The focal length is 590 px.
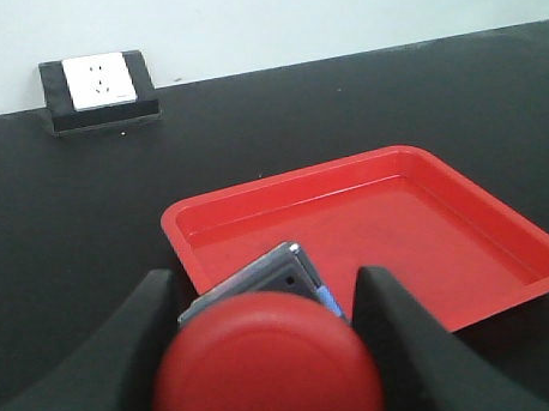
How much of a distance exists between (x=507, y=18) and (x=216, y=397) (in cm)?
127.8

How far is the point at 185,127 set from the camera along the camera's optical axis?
821 millimetres

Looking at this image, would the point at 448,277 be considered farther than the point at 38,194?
No

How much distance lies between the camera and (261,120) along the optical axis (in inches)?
33.09

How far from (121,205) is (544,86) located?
2.275 feet

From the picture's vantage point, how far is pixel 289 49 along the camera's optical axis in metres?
1.001

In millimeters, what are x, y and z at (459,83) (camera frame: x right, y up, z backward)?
(302, 200, -957)

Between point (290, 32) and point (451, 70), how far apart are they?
0.282m

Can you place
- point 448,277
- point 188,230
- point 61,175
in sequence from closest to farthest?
point 448,277
point 188,230
point 61,175

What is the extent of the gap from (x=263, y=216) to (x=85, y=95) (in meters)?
0.343

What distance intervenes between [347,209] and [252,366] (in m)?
0.581

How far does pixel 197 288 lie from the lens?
0.511 m

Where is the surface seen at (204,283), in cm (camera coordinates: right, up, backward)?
(-6.0, -6.7, -51.5)

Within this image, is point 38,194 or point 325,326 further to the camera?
point 38,194

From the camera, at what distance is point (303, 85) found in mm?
942

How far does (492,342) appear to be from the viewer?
0.510 meters

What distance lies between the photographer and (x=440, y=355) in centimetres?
8.5

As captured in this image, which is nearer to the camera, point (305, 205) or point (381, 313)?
point (381, 313)

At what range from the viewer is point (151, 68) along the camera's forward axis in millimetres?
911

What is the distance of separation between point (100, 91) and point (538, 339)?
62.2cm

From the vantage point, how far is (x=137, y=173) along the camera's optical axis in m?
0.723

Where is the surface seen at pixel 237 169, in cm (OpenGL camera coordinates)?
(-4.5, 4.5, -73.0)

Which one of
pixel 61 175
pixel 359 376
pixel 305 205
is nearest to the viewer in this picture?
pixel 359 376
